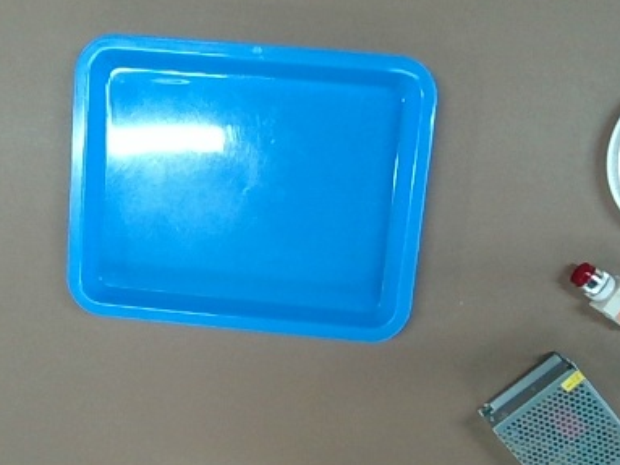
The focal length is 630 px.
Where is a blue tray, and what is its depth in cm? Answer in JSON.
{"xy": [83, 183], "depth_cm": 60.1}
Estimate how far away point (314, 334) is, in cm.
60.7
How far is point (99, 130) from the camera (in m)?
0.605
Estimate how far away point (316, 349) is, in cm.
63.9
